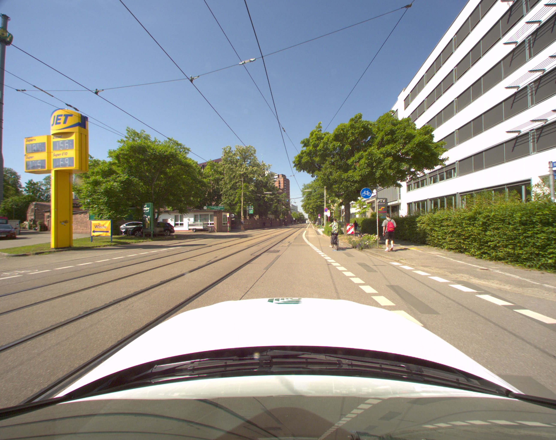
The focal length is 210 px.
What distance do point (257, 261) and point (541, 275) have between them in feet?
26.1

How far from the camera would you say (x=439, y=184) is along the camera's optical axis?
76.9 feet

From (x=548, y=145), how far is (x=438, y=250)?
36.6 ft

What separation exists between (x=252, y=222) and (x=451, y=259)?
143ft

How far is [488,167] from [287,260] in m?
19.7

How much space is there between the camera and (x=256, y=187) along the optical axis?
53285 millimetres

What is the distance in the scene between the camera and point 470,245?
8148mm

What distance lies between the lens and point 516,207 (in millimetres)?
6365

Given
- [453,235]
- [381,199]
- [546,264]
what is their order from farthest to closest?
[381,199], [453,235], [546,264]

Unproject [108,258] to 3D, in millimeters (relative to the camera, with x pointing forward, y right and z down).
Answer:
(9891, -8225, 1861)

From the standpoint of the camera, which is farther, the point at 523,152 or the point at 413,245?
the point at 523,152

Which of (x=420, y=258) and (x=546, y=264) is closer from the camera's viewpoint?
(x=546, y=264)

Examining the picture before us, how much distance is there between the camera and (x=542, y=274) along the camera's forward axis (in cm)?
527

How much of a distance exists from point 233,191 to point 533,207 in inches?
2071

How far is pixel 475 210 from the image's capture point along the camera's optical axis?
7.86 m

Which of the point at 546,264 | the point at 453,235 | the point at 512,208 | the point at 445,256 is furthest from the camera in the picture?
the point at 453,235

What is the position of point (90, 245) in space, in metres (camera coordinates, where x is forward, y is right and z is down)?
(13.70, -12.62, 1.72)

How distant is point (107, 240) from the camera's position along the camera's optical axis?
53.8 ft

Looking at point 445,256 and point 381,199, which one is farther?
point 381,199

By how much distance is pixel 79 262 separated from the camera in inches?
358

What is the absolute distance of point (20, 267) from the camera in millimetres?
8222

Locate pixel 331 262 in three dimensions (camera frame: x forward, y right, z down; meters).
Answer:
(7.53, 1.79, 1.57)

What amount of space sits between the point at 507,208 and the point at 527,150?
12.5m
